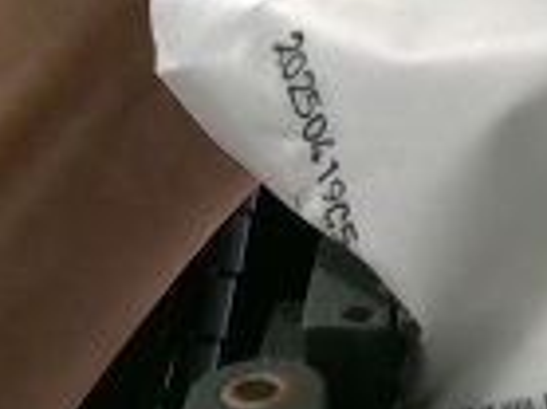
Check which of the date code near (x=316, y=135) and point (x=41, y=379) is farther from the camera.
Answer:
point (x=41, y=379)
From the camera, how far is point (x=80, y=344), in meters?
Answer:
about 0.177 m
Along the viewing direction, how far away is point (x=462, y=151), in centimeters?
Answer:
about 7.3 cm
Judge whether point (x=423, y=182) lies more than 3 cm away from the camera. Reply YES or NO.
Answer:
YES
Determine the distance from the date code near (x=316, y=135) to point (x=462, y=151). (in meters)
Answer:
about 0.015 m
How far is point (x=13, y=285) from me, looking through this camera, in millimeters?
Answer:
about 165 mm
